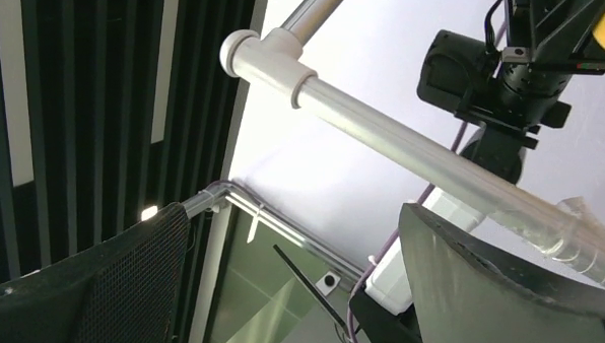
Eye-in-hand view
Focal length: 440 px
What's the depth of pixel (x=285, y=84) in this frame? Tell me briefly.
The distance from the camera to pixel (x=285, y=84) is 10.1 in.
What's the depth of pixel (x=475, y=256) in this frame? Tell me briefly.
The distance from the camera to pixel (x=475, y=256) is 3.8 in.
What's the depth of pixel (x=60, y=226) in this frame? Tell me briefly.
The distance from the camera to pixel (x=60, y=226) is 86.7 in.
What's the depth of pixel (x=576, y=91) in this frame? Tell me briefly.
The distance from the camera to pixel (x=576, y=91) is 24.9 in.
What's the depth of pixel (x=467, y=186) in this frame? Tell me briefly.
The distance from the camera to pixel (x=467, y=186) is 8.7 in.
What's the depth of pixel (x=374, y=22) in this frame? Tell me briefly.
The distance from the camera to pixel (x=374, y=22) is 30.0 in.
